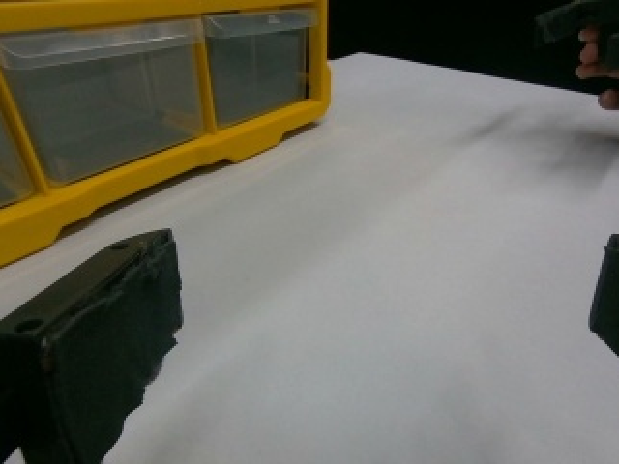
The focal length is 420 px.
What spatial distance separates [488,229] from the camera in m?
0.27

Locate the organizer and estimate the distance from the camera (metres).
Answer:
(130, 126), 0.279 metres

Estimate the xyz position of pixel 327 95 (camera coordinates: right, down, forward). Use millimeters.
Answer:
(19, -132, 407)

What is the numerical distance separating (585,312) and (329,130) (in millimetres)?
273

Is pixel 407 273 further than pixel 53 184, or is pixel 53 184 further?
pixel 53 184

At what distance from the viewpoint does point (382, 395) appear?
168 mm

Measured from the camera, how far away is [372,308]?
8.19 inches

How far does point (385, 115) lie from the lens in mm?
440

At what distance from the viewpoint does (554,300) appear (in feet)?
0.69

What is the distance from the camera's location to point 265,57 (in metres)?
0.34

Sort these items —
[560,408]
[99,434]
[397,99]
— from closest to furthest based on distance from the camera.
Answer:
[99,434], [560,408], [397,99]

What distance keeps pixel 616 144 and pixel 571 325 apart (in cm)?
28.8

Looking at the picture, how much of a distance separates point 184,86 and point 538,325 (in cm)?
26.6

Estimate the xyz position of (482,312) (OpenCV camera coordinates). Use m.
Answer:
(0.087, 0.040, 0.204)

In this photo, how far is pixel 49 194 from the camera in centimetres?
25.1

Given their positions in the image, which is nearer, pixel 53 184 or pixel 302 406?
pixel 302 406

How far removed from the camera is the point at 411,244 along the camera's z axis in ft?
0.82

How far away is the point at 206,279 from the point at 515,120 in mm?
376
